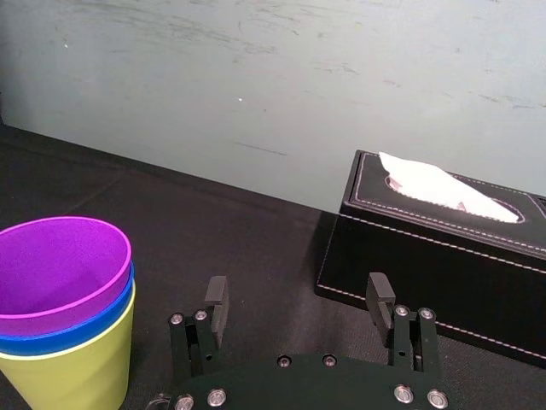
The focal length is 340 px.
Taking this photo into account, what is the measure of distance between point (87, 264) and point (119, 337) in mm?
51

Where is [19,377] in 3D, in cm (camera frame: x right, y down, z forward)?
(-10.5, 6.8, 13.6)

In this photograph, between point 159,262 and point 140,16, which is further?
point 140,16

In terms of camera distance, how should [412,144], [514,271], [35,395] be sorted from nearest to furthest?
[35,395], [514,271], [412,144]

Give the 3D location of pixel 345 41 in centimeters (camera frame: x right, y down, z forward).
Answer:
(11.4, -27.9, 55.2)

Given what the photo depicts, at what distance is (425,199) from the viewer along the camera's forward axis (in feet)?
0.888

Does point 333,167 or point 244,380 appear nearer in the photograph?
point 244,380

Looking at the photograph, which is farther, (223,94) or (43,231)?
(223,94)

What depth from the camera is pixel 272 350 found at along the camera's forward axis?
0.793 feet

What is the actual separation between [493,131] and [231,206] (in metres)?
0.458

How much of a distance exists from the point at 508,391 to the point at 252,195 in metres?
0.310

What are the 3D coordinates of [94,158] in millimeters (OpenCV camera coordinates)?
(-243, -69, 445)

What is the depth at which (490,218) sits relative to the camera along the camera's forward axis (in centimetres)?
26.2

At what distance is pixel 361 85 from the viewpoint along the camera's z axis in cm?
57.6

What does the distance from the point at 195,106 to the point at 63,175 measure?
0.342 meters

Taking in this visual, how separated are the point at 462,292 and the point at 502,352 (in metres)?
0.068

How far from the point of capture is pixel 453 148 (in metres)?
0.581

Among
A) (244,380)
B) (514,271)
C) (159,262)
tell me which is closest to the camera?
(244,380)

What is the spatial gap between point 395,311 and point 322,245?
202 mm

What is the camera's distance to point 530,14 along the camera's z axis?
0.471m

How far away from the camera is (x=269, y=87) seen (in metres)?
0.622

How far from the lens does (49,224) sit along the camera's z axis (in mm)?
165

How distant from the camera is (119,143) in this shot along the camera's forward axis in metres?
0.779
